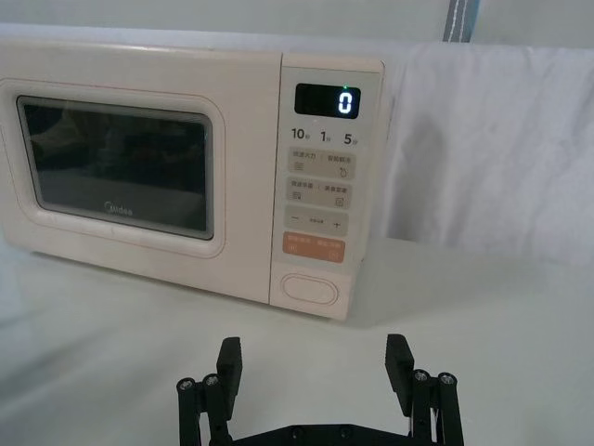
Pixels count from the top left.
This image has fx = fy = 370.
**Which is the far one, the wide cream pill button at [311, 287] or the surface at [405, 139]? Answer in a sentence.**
Between the wide cream pill button at [311, 287] and the surface at [405, 139], the more distant from the lens is the surface at [405, 139].

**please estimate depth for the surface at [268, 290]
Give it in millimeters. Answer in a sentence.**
Judging by eye, the surface at [268, 290] is 373 mm from the camera.

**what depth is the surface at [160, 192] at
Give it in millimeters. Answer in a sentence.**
The estimated depth of the surface at [160, 192] from the camera is 371 mm.

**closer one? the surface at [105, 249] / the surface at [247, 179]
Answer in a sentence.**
Looking at the surface at [105, 249] and the surface at [247, 179], the camera sits closer to the surface at [247, 179].

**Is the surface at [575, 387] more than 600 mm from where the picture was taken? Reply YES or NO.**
NO

